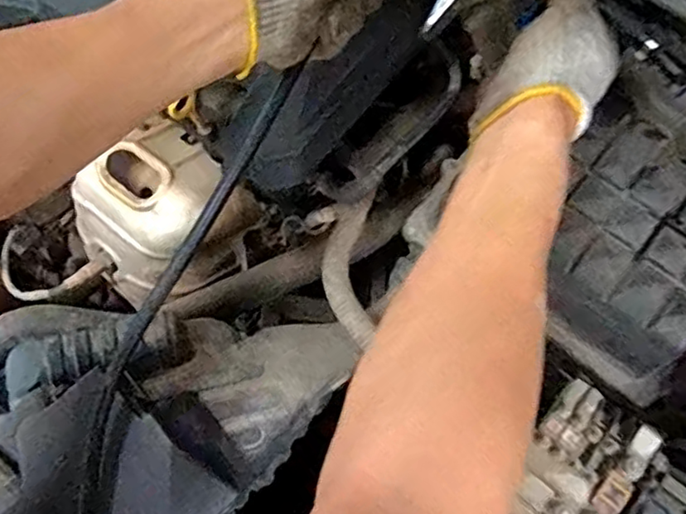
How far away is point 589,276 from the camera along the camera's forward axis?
503 mm

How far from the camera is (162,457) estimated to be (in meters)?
0.486

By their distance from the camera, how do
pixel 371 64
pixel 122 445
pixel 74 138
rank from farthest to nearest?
pixel 371 64
pixel 122 445
pixel 74 138

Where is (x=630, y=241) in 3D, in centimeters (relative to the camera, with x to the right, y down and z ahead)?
(22.8, -1.3, 50.5)

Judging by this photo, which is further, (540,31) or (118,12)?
(540,31)

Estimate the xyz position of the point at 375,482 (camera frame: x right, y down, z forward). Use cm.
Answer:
(1.5, 10.5, 30.0)

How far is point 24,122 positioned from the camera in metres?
0.337

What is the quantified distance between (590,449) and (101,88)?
43.5 cm

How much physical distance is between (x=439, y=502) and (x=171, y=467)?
27.0cm

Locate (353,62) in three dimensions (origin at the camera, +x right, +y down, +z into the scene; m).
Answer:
(0.009, -0.170, 0.537)

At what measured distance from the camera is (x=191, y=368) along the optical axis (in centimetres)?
55.6

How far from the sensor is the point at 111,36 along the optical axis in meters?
0.359

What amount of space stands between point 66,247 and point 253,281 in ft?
1.697

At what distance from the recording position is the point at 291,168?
1.877ft

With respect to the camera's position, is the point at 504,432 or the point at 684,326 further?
the point at 684,326

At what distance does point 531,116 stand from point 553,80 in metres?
0.028

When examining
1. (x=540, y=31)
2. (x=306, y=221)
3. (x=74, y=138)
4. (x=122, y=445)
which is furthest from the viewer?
(x=306, y=221)

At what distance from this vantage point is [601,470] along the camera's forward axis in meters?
0.490

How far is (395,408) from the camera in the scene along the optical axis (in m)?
0.324

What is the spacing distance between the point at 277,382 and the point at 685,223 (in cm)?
36.2

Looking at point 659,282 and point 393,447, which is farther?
point 659,282

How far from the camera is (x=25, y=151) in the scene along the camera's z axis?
0.341 m

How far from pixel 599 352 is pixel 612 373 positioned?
0.070ft
